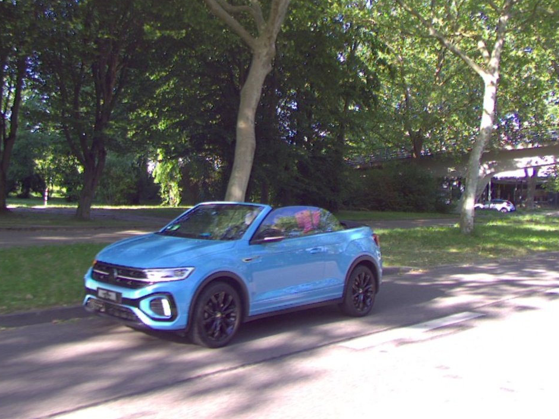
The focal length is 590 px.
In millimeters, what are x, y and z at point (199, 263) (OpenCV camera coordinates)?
(-809, 523, 5877)

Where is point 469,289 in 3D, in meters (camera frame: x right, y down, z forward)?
(3.12, 1.29, 10.69)

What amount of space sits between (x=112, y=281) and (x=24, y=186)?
48.1 metres

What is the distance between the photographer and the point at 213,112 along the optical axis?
87.8 feet

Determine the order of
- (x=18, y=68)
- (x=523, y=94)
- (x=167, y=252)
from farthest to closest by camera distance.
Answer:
(x=523, y=94) → (x=18, y=68) → (x=167, y=252)

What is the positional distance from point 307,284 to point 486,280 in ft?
19.9

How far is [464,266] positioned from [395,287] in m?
4.43

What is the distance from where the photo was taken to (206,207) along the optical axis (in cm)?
772

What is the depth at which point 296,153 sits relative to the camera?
26.6 metres

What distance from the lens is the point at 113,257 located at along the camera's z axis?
6.27m

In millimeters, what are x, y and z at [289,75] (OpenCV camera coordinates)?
(378, -6051, 28116)

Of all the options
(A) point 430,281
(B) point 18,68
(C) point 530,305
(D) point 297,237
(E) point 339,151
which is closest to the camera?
(D) point 297,237

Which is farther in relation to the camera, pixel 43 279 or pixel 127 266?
pixel 43 279

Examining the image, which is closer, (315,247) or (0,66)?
(315,247)

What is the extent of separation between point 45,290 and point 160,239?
2.02 metres

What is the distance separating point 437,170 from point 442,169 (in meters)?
0.32

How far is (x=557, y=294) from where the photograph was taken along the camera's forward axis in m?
10.4

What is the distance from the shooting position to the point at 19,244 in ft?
34.8

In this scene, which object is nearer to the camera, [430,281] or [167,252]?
[167,252]

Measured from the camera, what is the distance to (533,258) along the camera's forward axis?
16.8 m

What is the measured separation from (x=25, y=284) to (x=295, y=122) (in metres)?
21.7

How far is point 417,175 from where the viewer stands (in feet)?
135

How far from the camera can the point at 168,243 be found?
20.7ft
